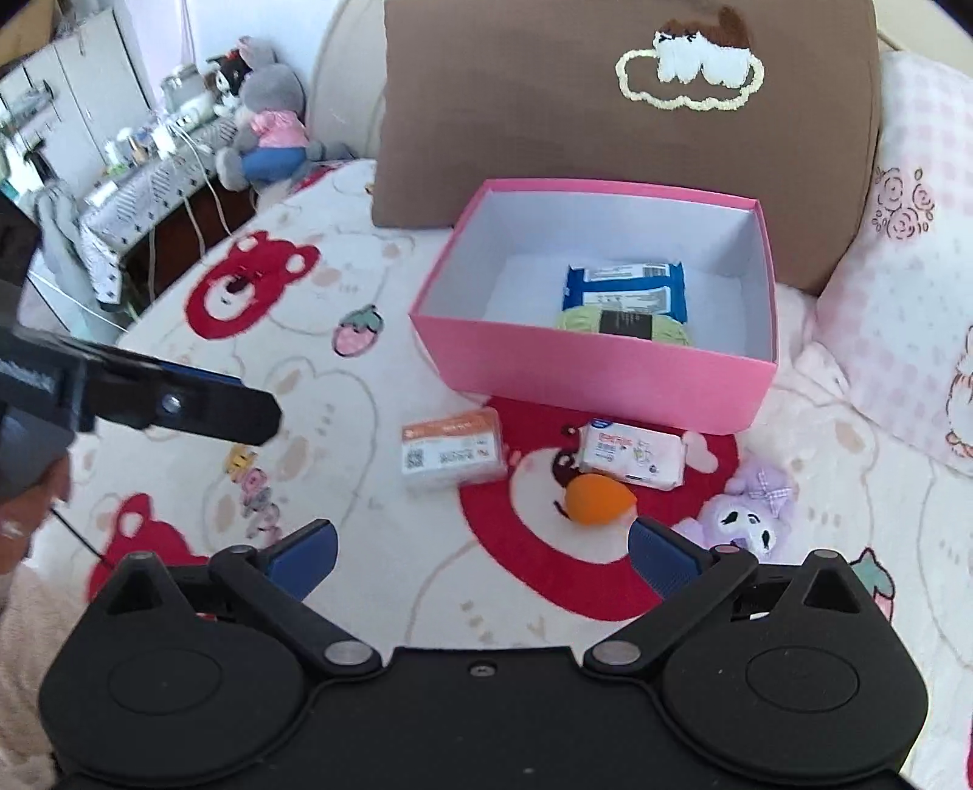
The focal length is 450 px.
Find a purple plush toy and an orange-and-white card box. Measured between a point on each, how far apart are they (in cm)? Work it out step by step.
Purple plush toy: at (754, 517), depth ~ 27.4 cm
Orange-and-white card box: at (453, 453), depth ~ 36.5 cm
Offset in the image plane ~ 22.1 cm
Depth offset = 36.5 - 27.4 = 9.1 cm
Total distance = sqrt(offset in the image plane**2 + depth offset**2) = sqrt(22.1**2 + 9.1**2) = 23.9 cm
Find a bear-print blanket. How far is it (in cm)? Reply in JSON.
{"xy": [304, 377], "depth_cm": 48.0}
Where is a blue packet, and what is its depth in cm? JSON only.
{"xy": [627, 286], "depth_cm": 42.1}
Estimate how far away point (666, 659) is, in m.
0.05
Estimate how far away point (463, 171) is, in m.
0.49
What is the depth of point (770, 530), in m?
0.27
